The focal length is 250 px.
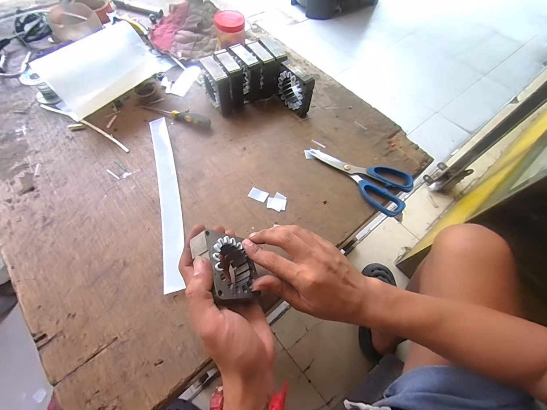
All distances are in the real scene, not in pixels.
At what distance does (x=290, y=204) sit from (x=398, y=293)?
0.189 metres

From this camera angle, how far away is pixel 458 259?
0.369 meters

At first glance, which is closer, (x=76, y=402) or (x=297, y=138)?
(x=76, y=402)

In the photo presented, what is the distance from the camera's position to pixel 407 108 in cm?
148.2

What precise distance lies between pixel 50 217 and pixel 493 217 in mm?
775

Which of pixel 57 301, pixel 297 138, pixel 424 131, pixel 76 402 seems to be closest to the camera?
pixel 76 402

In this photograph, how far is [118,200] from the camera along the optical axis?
381mm

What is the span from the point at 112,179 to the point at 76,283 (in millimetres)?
161

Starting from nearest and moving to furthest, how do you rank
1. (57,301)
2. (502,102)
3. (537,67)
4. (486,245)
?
(57,301)
(486,245)
(502,102)
(537,67)

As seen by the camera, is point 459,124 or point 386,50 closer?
point 459,124

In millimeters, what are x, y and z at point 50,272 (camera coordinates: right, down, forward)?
(-294, 89, 327)

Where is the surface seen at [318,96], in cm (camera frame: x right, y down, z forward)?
(9.4, -22.8, 51.6)

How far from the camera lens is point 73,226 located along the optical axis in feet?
1.171

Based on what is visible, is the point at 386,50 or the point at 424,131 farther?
the point at 386,50

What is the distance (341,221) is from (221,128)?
276 mm

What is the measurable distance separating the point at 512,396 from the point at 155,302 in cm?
48.3

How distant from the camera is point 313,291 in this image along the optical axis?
10.22 inches

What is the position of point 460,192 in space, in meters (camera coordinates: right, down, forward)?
(0.781, -0.055, 1.030)

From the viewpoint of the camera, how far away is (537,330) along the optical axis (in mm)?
285

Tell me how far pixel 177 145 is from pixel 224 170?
9.9 centimetres

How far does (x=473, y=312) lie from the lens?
0.300 meters

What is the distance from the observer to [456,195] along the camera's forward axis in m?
1.018

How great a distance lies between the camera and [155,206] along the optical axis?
379mm
